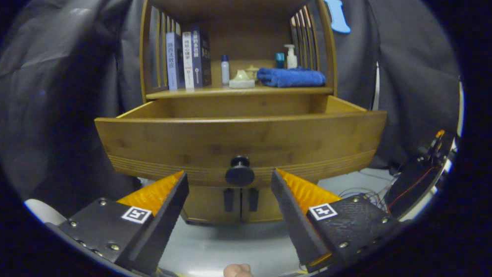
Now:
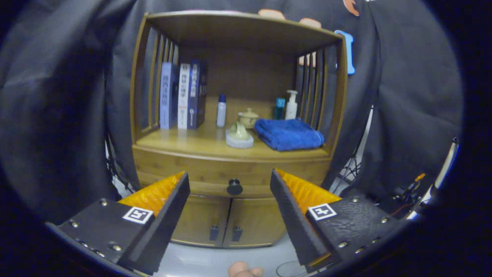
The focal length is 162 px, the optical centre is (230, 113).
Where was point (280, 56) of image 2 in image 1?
[273, 20]
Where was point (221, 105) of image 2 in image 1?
[224, 64]
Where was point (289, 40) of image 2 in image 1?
[276, 1]
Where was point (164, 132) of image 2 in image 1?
[173, 89]
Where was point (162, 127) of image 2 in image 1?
[170, 87]
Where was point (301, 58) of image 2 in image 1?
[292, 19]
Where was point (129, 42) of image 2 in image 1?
[135, 28]
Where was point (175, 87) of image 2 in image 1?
[180, 53]
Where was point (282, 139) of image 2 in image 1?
[281, 75]
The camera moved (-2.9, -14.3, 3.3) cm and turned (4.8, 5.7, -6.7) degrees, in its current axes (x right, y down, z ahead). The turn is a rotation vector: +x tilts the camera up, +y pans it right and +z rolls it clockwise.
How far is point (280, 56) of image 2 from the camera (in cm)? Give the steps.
In image 1: (273, 20)
Lens distortion: too large to triangulate
Depth ~ 67.9 cm
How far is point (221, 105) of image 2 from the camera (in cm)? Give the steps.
In image 1: (224, 64)
Lens distortion: too large to triangulate
Depth ~ 60.7 cm
